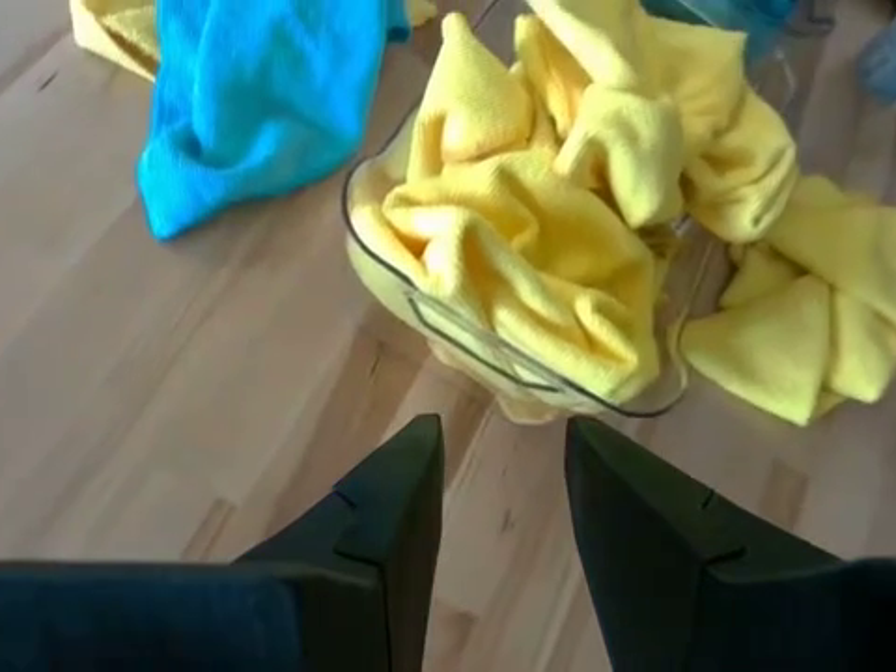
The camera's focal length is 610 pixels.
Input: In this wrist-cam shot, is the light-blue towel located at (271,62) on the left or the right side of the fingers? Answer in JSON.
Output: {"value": "left"}
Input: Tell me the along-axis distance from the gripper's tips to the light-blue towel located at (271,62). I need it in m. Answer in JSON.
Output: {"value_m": 0.267}
